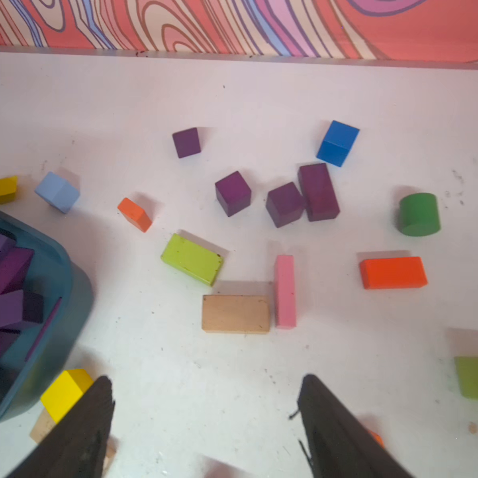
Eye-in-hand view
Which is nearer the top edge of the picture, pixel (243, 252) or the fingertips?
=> pixel (243, 252)
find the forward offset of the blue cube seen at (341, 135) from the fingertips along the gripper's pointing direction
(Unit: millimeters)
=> 251 mm
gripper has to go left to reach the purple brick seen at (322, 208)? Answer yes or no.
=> no
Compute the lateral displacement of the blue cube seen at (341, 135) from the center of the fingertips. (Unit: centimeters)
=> right: 14.9 cm
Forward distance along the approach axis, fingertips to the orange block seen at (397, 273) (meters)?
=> 0.152 m
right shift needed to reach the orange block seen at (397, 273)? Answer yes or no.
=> yes
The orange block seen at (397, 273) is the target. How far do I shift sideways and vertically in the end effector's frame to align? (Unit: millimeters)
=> right: 181 mm, down: 52 mm
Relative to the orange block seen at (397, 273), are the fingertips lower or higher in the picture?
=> lower
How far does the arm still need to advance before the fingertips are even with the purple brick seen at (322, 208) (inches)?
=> 8.0 in
